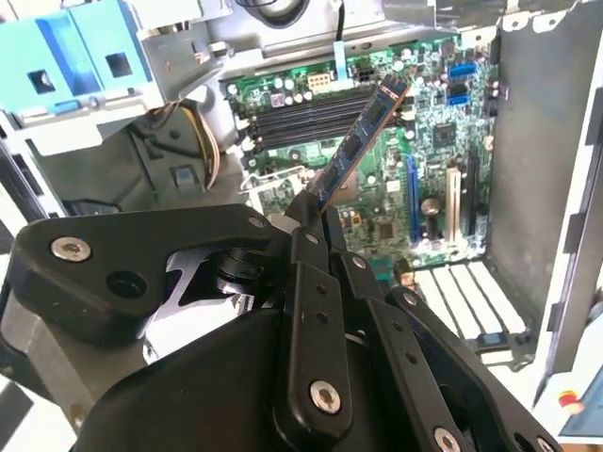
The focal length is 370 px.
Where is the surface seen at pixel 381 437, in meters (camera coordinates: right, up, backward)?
(0.014, -0.038, -0.067)

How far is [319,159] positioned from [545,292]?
9.24 inches

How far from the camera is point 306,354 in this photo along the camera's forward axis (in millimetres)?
69

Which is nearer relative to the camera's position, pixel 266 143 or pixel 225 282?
pixel 225 282

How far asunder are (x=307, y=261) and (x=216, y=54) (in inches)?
11.15

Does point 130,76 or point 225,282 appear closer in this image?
point 225,282

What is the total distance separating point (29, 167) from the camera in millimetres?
217

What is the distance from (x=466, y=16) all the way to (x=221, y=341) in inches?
8.27

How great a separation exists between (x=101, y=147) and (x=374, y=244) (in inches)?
11.34

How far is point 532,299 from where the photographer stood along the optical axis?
0.34 meters

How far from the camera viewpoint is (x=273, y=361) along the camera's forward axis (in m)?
0.07

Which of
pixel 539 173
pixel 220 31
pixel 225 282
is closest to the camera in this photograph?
pixel 225 282

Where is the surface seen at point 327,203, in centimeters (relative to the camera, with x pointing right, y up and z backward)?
(1.1, 0.9, -14.9)

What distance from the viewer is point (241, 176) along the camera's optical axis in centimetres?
38.3

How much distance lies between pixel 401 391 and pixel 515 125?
325 millimetres

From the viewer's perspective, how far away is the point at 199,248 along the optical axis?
0.09 meters

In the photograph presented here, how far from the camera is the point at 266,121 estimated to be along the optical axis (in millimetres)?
348

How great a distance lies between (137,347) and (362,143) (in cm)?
10.4

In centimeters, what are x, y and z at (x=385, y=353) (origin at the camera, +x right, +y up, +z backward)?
(1.8, -2.7, -7.9)

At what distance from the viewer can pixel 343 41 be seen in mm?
328

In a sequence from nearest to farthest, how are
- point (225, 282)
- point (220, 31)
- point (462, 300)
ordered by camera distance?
point (225, 282) → point (220, 31) → point (462, 300)

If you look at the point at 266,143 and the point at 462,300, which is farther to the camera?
the point at 462,300

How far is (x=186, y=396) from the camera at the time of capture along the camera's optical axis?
59mm
